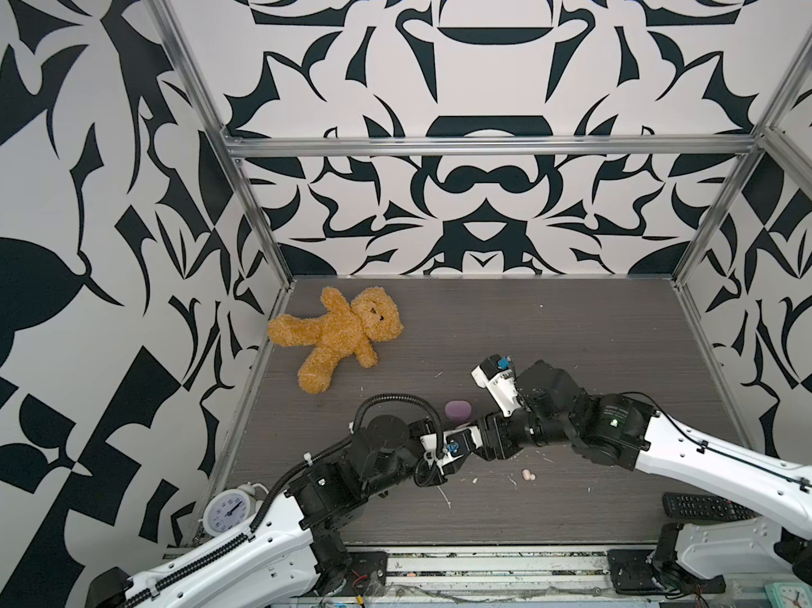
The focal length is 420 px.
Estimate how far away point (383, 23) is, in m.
0.780
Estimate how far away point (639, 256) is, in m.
1.228
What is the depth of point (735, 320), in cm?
102.8
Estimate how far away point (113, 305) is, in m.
0.667
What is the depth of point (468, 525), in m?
0.814
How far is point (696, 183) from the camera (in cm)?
105.0
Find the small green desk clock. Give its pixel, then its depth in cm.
(791, 603), 71.1 cm
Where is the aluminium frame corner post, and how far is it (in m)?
(753, 156), 0.960 m
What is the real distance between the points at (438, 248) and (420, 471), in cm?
74.3
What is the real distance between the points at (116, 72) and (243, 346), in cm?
60.7
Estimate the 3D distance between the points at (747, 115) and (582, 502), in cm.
91.6
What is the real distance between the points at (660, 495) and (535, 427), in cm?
44.4
